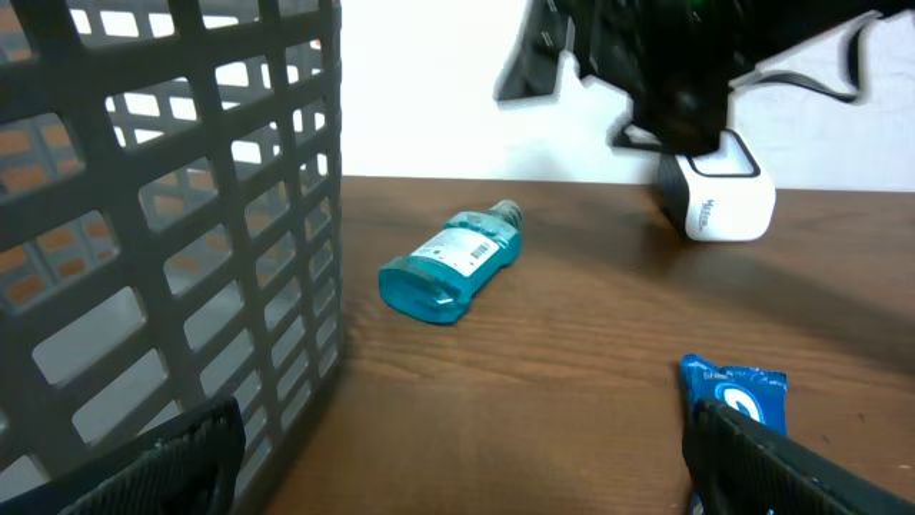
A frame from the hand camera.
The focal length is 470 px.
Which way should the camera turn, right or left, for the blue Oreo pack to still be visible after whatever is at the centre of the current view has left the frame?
Right.
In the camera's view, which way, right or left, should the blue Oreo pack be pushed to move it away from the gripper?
Right.
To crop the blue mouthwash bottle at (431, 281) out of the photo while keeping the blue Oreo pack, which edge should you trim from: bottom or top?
Top.
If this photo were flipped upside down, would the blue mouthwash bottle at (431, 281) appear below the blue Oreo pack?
Yes.
